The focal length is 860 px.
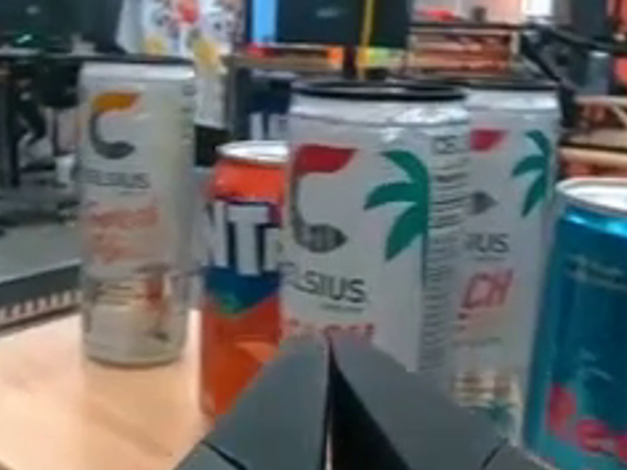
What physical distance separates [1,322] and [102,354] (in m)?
3.023

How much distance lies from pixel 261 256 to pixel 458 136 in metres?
0.112

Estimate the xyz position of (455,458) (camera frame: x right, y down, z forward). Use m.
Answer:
(0.012, 0.019, 0.073)

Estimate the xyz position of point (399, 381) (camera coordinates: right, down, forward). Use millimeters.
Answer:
(9, 15, 90)

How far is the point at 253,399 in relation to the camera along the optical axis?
0.084 m

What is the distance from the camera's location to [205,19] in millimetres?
5665

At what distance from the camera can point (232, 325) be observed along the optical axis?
1.167 ft

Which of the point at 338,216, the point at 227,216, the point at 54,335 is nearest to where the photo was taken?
the point at 338,216

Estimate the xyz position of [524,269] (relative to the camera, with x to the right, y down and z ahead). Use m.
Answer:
(0.079, 0.013, 0.334)

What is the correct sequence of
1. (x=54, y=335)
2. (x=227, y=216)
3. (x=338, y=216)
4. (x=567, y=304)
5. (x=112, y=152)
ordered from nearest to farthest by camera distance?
(x=567, y=304) < (x=338, y=216) < (x=227, y=216) < (x=112, y=152) < (x=54, y=335)

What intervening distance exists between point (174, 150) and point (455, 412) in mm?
348

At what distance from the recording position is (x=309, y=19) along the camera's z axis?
3138 mm

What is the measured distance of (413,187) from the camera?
0.251 metres

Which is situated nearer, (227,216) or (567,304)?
(567,304)

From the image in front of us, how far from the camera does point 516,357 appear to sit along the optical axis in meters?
0.340

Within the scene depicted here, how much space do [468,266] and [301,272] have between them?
0.285ft

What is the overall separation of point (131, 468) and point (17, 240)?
13.975 ft

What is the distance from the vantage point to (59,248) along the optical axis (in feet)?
13.863

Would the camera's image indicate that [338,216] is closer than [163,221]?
Yes

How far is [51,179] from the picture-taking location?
5.163 m

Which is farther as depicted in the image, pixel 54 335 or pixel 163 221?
pixel 54 335

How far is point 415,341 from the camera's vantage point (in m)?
0.264

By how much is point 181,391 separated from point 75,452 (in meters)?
0.075
